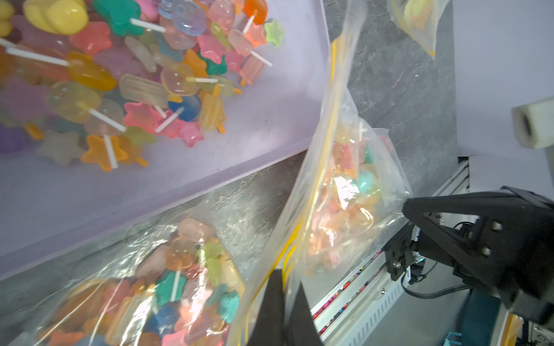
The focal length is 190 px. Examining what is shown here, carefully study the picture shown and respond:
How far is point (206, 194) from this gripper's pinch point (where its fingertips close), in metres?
0.099

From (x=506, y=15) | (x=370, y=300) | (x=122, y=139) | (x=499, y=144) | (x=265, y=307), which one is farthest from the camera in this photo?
(x=499, y=144)

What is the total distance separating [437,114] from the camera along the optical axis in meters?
0.398

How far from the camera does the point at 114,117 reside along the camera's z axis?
0.393 feet

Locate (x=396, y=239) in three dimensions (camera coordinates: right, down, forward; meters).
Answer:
(0.202, 0.110, 0.332)

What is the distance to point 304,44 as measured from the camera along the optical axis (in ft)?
0.680

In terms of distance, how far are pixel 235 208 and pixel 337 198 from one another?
0.310 ft

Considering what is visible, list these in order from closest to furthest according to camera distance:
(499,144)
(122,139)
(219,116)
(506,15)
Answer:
(122,139), (219,116), (506,15), (499,144)

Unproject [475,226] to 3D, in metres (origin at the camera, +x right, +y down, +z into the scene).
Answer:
(0.165, 0.044, 0.163)

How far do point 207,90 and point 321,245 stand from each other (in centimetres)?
15.6

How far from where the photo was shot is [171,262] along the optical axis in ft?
0.490

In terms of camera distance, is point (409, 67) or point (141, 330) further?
point (409, 67)

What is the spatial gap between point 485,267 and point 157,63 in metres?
0.278

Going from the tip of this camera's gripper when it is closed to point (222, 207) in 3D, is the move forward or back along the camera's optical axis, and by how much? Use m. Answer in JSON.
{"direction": "forward", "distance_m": 0.080}

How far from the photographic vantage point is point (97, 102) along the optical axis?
0.368ft

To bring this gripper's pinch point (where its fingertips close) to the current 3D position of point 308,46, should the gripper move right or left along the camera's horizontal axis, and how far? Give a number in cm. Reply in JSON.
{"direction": "right", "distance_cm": 3.3}

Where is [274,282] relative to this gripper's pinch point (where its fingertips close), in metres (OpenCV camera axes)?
(-0.002, -0.007, -0.014)

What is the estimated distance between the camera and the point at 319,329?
0.259 meters

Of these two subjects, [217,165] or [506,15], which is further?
[506,15]

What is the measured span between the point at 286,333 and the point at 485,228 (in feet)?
0.592

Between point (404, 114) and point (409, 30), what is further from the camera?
point (404, 114)

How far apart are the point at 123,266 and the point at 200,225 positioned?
57mm

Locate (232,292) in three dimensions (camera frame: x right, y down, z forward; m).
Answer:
(-0.041, 0.103, 0.175)

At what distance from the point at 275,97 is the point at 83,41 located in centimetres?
13.6

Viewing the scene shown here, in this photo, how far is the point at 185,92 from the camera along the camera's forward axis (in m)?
0.138

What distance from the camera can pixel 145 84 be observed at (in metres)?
0.128

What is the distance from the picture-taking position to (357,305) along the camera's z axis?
0.300 metres
